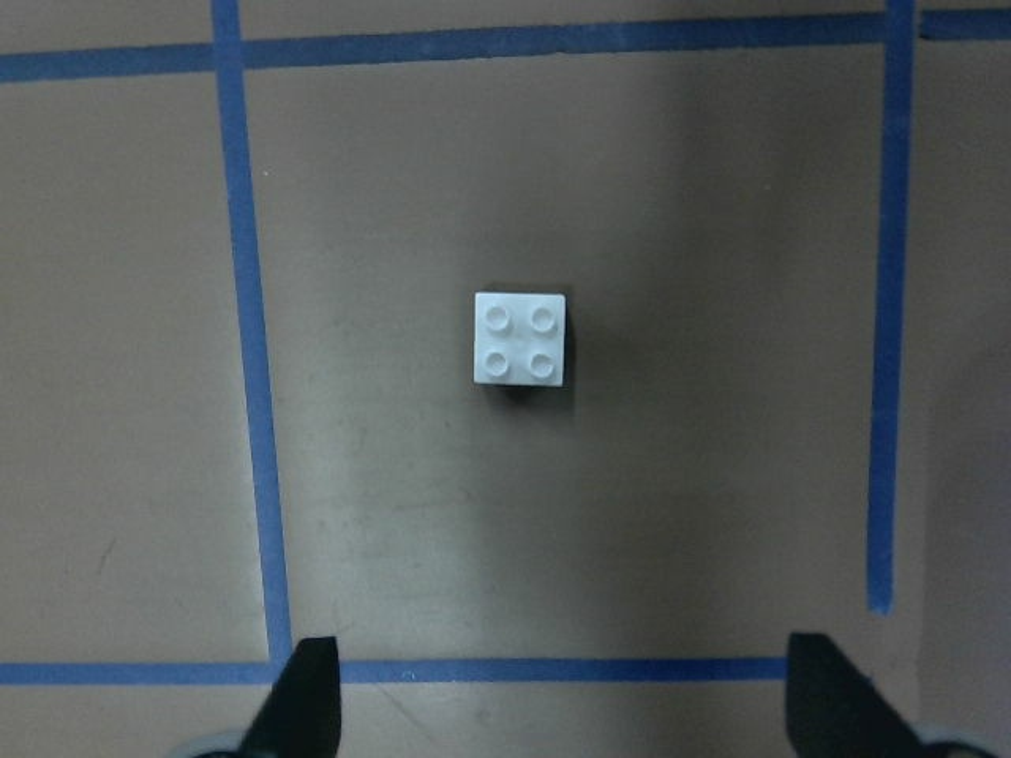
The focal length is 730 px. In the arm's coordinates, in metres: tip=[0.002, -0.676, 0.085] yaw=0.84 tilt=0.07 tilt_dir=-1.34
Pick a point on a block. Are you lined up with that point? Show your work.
Block: pixel (517, 324)
Going straight down, the gripper lands at: (554, 465)
Gap right in the image ≈ -0.015 m
Gap up in the image ≈ 0.059 m
Image right, in the arm's axes = (cos(yaw), sin(yaw)) = (cos(0.84), sin(0.84)) = (0.667, 0.745)
Image up, in the arm's axes = (-sin(yaw), cos(yaw)) = (-0.745, 0.667)
Move = gap right · image right + gap up · image up = -0.015 · (0.667, 0.745) + 0.059 · (-0.745, 0.667) = (-0.054, 0.028) m
Target = tip + move = (0.002, -0.676) + (-0.054, 0.028) = (-0.052, -0.648) m
Length of the move = √((-0.054)² + 0.028²) = 0.061 m
Lined up (within 0.02 m)? 0.061 ≥ 0.02, so no
